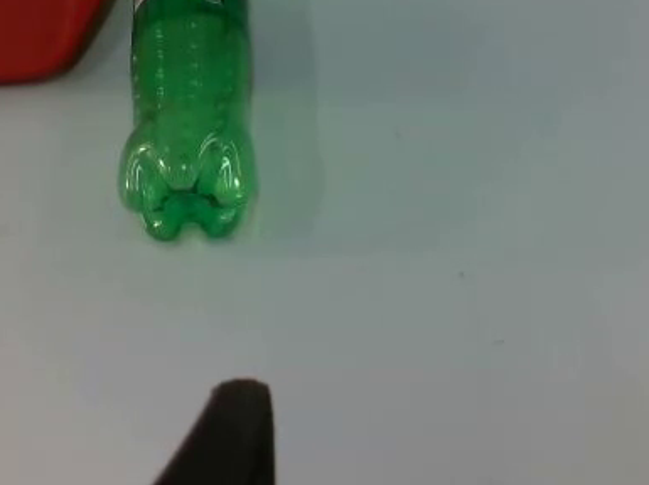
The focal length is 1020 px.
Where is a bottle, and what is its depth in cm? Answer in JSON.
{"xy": [189, 157], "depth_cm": 45.1}
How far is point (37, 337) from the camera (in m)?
0.451
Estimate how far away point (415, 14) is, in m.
0.575
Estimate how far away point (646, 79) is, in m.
0.536
